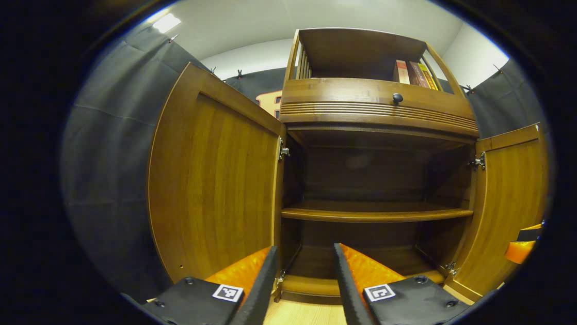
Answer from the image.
**Question:** Estimate the camera's range to the surface at (247, 198). (in centimeters) A rough figure will do.
**Answer:** about 27 cm

**Question:** At what distance from the camera does the surface at (426, 121) appear? (in centimeters) A rough figure will do.
**Answer:** about 29 cm

**Question:** Say the depth of the shoe cabinet near (377, 153). (in centimeters) A rough figure will do.
**Answer:** about 63 cm

